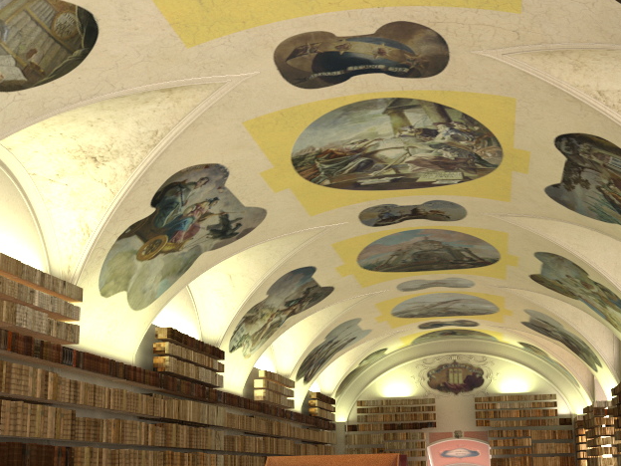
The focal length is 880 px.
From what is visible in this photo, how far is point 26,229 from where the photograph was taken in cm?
1415

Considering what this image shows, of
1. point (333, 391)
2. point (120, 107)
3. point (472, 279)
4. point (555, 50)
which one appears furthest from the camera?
point (333, 391)

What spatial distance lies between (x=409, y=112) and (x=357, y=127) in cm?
104

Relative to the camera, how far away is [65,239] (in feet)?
48.0

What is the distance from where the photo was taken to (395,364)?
38.7 m

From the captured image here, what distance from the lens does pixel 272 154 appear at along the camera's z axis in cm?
1544

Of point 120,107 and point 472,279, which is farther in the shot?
point 472,279

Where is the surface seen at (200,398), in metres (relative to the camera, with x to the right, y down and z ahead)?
(-2.52, 3.80, 20.16)

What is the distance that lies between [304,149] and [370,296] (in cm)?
1273

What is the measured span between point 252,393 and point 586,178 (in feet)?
46.9

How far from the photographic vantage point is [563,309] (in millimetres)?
27168

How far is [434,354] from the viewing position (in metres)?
38.4

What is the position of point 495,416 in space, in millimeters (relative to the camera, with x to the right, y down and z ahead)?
(7744, 7700, 36462)

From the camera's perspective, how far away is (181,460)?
60.1ft

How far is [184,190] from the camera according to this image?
1530 centimetres

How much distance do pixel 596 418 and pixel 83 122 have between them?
20032 mm

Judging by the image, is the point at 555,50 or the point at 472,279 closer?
the point at 555,50

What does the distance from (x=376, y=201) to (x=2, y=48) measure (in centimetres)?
1022

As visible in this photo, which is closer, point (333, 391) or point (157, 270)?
point (157, 270)

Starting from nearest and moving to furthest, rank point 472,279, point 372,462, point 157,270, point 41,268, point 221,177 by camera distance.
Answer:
point 372,462 < point 41,268 < point 221,177 < point 157,270 < point 472,279

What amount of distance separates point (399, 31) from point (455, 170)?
222 inches

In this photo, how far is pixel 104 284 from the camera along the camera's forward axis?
15.6m

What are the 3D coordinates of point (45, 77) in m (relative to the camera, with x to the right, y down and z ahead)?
(-3.19, -1.87, 10.86)
